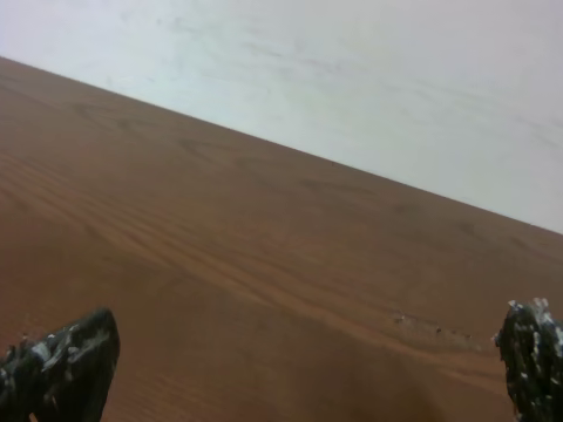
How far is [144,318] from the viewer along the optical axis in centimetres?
30.0

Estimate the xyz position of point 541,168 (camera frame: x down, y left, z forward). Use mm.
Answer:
(-61, -372, 521)

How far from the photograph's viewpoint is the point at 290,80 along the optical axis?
0.585 meters

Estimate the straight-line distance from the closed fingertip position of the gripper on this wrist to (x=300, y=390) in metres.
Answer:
0.197

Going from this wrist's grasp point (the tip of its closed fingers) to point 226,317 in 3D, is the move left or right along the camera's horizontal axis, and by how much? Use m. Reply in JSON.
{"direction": "left", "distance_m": 0.049}

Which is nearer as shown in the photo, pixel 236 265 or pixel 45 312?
pixel 45 312

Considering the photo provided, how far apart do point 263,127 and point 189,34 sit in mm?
184

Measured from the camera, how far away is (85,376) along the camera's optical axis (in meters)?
0.083

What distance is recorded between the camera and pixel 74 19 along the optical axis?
0.665m

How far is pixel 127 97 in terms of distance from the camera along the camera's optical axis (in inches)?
27.53

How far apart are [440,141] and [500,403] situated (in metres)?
0.374

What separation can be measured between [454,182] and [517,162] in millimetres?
90

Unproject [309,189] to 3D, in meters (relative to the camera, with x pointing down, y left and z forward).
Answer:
(-0.030, -0.039, 0.522)

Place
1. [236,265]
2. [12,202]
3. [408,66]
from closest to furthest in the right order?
1. [236,265]
2. [12,202]
3. [408,66]

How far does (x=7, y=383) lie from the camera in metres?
0.065

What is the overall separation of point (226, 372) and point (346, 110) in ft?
1.404

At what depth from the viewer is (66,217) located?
0.388 metres

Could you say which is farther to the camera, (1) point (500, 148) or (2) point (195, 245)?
(1) point (500, 148)

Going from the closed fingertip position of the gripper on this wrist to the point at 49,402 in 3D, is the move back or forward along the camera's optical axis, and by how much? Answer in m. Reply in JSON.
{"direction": "back", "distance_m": 0.022}

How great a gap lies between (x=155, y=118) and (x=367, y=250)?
420 millimetres

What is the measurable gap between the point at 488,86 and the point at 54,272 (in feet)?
1.799

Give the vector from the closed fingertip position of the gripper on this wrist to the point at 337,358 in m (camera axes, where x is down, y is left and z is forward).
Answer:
(0.081, -0.039, 0.201)

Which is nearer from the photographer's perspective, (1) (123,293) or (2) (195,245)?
(1) (123,293)

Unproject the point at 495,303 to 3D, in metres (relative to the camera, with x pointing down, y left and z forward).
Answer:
(0.095, -0.222, 0.381)

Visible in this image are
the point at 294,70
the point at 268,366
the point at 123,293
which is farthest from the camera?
the point at 294,70

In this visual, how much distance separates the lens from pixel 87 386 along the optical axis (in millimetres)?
85

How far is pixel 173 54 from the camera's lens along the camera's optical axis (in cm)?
63.1
